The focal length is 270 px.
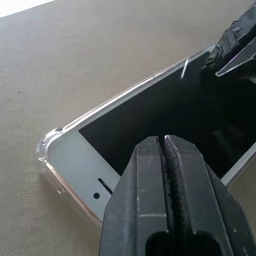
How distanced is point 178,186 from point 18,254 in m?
0.062

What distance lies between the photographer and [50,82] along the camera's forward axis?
5.50 inches

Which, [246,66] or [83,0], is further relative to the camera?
[83,0]

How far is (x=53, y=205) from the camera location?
103 mm

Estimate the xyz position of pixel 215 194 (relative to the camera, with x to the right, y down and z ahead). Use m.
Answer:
(0.021, 0.016, 0.064)

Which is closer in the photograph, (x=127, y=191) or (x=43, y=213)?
(x=127, y=191)

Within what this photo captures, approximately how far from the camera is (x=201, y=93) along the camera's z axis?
13.6 cm

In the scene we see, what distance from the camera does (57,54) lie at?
15.4 centimetres

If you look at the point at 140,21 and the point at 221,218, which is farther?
the point at 140,21

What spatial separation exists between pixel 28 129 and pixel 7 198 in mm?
32

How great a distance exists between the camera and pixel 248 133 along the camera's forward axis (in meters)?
0.129

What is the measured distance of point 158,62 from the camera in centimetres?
16.2

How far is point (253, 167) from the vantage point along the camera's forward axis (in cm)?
12.8

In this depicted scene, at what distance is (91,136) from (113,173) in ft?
0.068

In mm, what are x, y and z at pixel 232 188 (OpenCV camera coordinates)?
(46, 27, 118)

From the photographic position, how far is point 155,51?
169 millimetres

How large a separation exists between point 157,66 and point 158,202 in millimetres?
110
